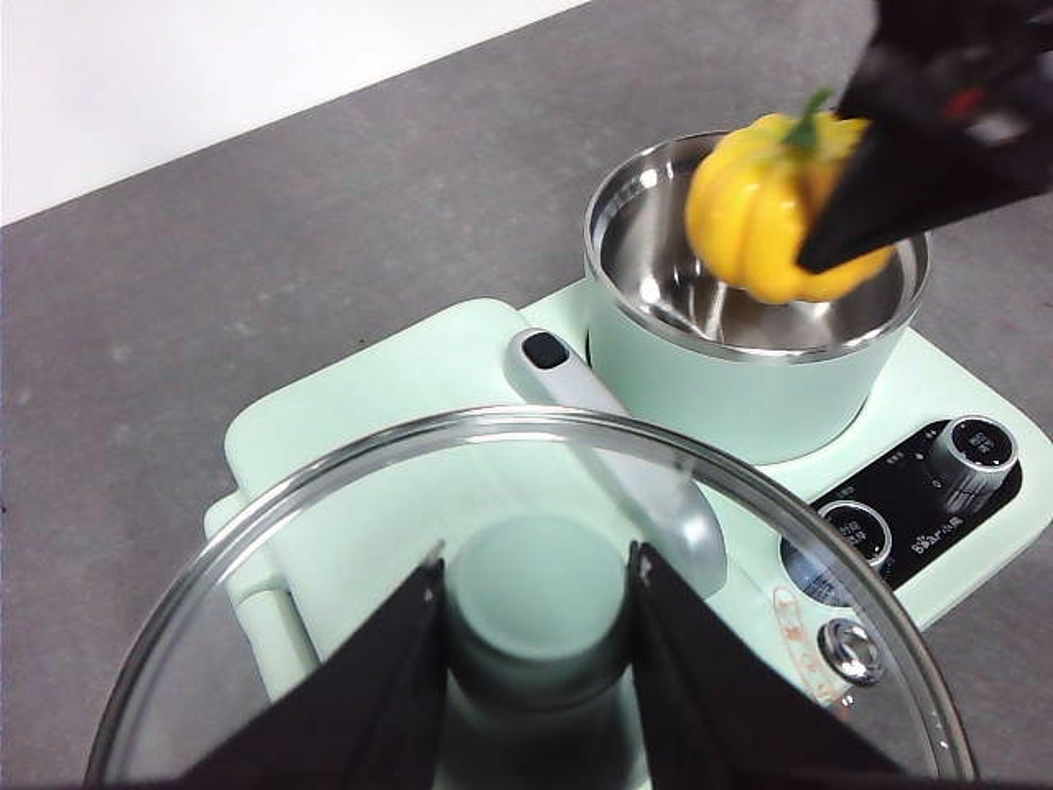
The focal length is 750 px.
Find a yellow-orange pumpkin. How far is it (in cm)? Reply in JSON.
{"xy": [760, 208], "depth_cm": 28.7}
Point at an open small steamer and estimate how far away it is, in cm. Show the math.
Position in the image: (742, 379)
Edge pixels: (584, 225), (877, 374)
Span in the image = sqrt((877 - 584)^2 + (374 - 225)^2) = 329 px
True span: about 15.2 cm
Distance from the camera = focal length * true span / span in the image = 750 * 15.2 / 329 = 34.7 cm
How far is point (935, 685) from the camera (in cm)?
14.1
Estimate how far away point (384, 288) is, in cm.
54.1
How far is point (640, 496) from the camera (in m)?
0.184
